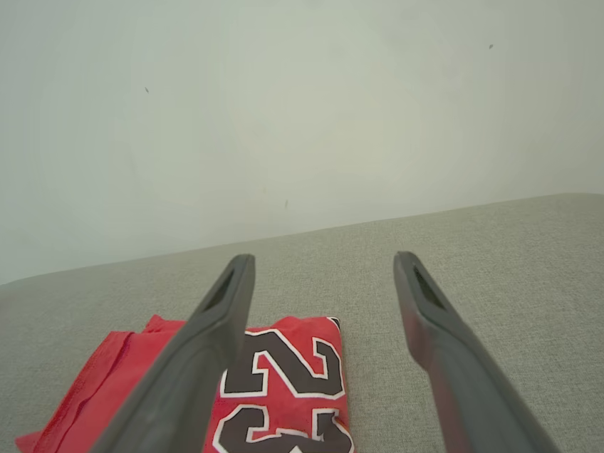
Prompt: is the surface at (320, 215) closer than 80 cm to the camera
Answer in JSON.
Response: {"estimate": true}

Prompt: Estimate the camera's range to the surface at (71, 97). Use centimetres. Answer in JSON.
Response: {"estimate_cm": 66.7}

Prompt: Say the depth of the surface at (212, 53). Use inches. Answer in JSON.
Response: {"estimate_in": 23.7}

